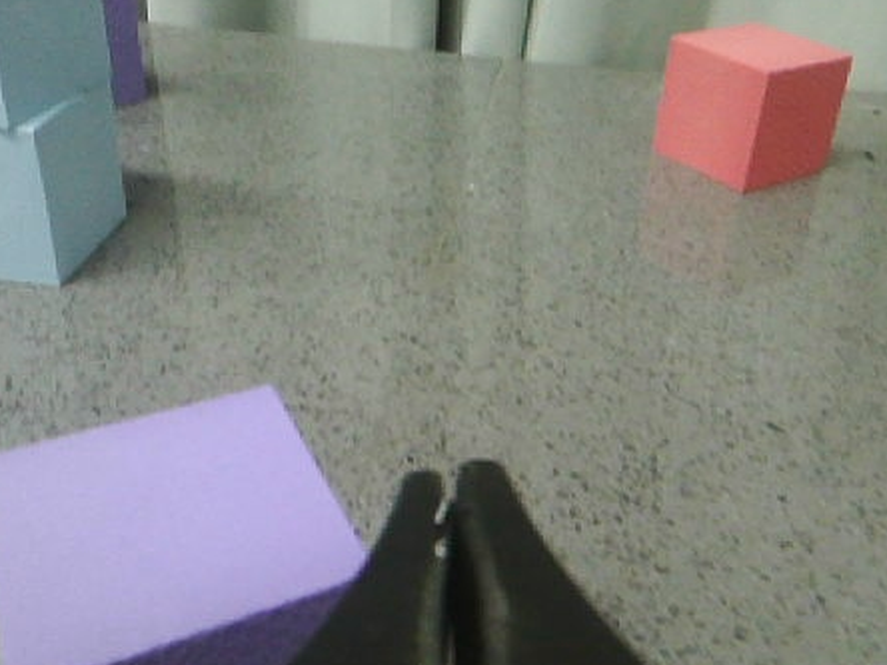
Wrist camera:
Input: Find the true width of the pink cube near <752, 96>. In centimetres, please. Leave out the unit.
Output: 8.3
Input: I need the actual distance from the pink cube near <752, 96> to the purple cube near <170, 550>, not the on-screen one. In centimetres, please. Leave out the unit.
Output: 35.7
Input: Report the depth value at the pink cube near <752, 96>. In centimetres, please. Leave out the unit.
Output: 45.1
